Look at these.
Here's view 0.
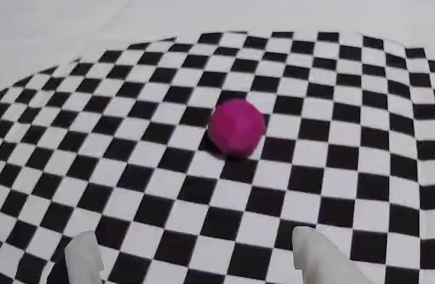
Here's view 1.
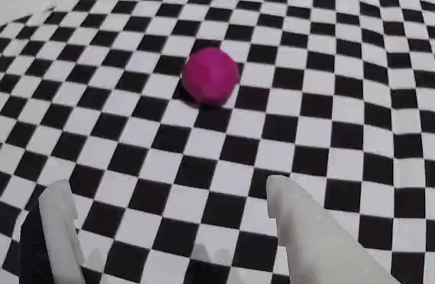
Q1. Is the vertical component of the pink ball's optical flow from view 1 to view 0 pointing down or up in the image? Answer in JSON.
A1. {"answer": "down"}

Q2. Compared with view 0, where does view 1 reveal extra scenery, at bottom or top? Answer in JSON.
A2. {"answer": "bottom"}

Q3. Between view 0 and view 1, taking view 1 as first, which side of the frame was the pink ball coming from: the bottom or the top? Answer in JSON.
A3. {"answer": "the top"}

